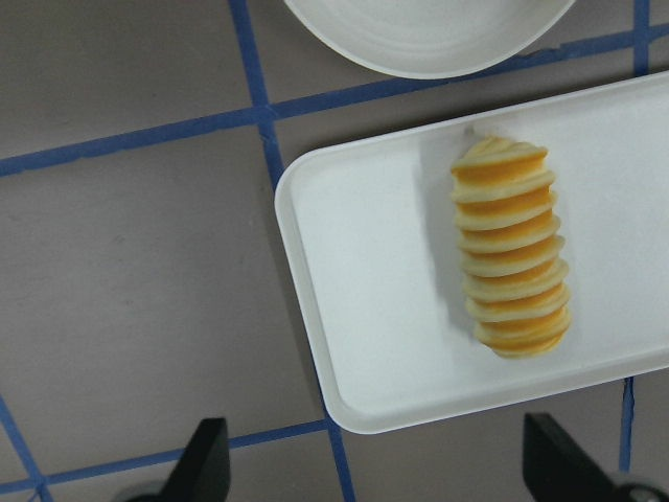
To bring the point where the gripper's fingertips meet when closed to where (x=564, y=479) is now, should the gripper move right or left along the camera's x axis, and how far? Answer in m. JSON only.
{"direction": "right", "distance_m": 0.044}

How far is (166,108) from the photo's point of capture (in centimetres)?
29.2

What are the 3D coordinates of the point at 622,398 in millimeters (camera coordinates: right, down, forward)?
(230, 119, 390)

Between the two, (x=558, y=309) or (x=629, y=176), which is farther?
(x=629, y=176)

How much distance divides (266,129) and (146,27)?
0.283 ft

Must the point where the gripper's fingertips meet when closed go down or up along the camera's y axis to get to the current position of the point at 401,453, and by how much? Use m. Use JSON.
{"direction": "down", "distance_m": 0.107}

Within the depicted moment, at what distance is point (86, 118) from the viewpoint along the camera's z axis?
291mm

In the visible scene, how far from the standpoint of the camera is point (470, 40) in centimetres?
28.0

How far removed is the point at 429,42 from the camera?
0.281m

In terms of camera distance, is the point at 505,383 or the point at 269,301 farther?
the point at 505,383

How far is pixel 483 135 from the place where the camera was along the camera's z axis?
1.010ft

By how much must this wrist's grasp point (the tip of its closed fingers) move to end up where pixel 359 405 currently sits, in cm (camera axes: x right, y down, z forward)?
(0.5, 6.1, 21.5)

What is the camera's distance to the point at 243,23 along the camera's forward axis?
279 millimetres

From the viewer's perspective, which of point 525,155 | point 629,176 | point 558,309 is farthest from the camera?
point 629,176

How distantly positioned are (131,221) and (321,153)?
0.429 ft

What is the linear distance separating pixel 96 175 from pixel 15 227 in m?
0.065

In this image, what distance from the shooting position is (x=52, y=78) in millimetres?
282

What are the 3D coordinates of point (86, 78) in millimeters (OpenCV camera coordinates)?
(-146, -100, 283)

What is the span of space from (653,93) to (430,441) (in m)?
0.296

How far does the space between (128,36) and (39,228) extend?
0.135m

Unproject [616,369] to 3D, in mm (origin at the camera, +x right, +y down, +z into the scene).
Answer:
(214, 91, 371)

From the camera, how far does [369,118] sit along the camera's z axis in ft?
0.993

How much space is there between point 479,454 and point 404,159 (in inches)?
10.05

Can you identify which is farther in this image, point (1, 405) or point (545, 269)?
point (1, 405)

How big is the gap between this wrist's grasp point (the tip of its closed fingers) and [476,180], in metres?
0.173

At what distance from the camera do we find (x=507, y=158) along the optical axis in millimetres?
278

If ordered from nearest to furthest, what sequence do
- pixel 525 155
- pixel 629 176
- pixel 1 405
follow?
pixel 525 155 < pixel 629 176 < pixel 1 405
